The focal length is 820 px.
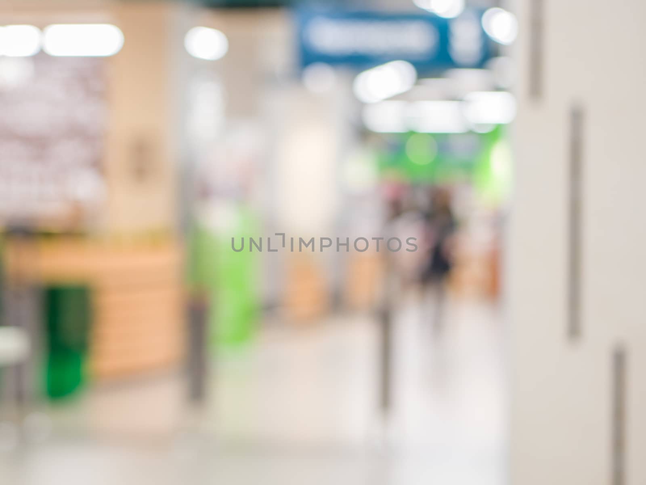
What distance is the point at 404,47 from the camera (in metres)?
5.12

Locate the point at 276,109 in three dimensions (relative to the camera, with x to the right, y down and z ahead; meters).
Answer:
(-0.59, -1.67, 10.27)

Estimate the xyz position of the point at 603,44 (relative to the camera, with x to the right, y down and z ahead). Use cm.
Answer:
(81, -57, 238)

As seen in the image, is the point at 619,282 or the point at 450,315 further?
the point at 450,315

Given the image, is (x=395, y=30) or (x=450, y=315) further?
(x=450, y=315)

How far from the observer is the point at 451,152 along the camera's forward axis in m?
19.5

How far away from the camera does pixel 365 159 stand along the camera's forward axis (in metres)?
14.1

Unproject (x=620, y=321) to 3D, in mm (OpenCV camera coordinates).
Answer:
(882, 234, 2424)

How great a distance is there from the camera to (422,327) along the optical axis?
9.56m

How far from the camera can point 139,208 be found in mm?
7625

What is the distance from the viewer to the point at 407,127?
1948 centimetres

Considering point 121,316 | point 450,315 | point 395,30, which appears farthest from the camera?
point 450,315

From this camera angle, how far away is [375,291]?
11.0 m

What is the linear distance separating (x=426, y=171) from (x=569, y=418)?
16.8 metres

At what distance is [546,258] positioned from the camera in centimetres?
245

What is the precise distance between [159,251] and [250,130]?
9.96 ft

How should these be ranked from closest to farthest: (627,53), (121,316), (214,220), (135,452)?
(627,53), (135,452), (121,316), (214,220)

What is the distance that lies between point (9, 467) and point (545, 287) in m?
2.86

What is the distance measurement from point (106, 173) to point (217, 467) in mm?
4550

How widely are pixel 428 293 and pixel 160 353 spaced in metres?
2.98

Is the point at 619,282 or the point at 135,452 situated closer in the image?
the point at 619,282

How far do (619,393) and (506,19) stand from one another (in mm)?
3963

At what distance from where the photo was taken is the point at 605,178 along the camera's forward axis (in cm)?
239
